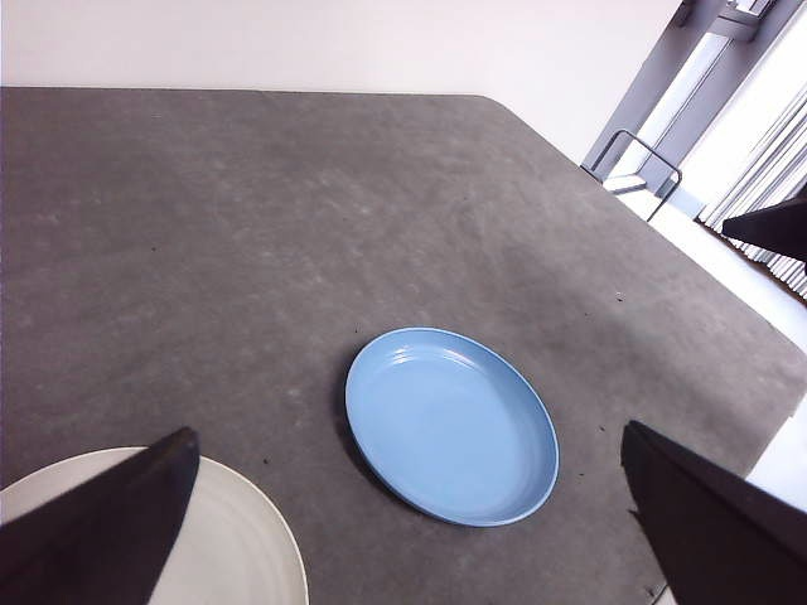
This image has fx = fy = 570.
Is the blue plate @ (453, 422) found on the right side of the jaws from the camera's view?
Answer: Yes.
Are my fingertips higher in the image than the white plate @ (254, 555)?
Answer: Yes.
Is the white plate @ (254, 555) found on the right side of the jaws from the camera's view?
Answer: No.
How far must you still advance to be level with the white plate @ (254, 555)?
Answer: ~18.5 centimetres.
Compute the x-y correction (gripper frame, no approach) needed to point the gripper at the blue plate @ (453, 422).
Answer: Right 3.5 centimetres; down 20.8 centimetres.
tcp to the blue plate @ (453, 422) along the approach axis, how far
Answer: ~33.5 centimetres.
